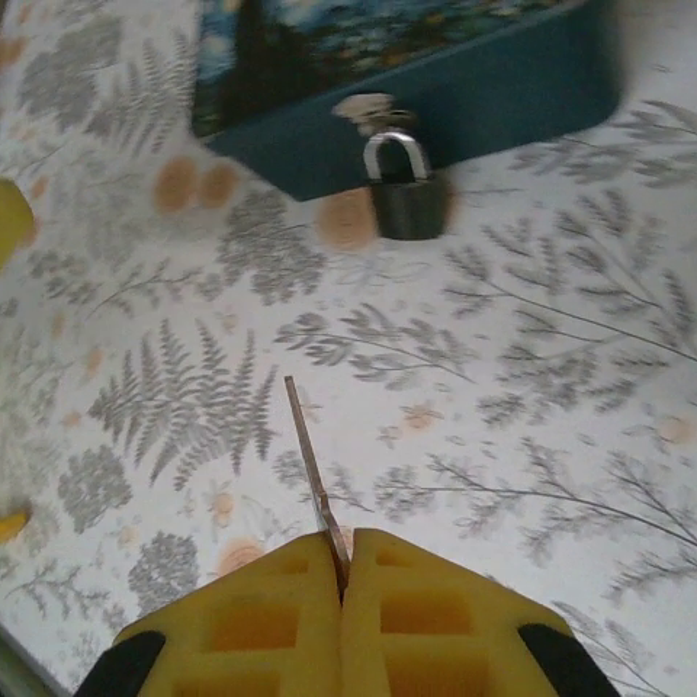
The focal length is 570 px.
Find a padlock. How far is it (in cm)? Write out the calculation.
Pixel: (410, 195)
Edges: (397, 128), (418, 239)
Size in pixels = √((418 - 397)² + (239 - 128)²) = 113 px
Real size ≈ 4.9 cm
Depth = focal length · real size / size in pixels = 570 · 4.9 / 113 = 24.7 cm
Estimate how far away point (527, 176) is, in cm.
24.3
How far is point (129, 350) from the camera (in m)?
0.368
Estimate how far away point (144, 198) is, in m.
0.391
